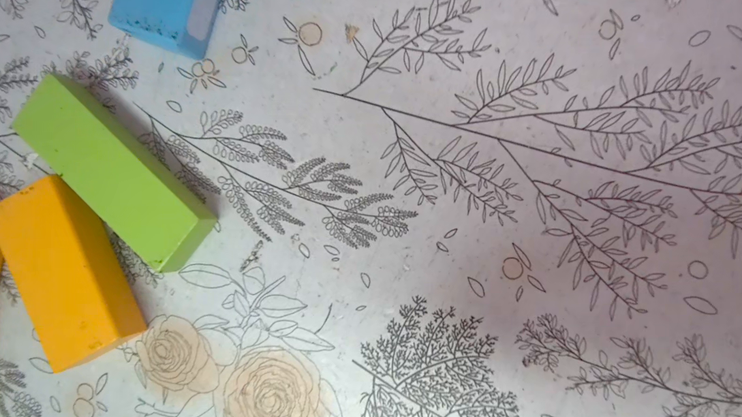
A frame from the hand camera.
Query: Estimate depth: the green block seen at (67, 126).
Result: The depth is 16.2 centimeters.
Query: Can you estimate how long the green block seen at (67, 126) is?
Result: I make the green block seen at (67, 126) about 7.8 centimeters.
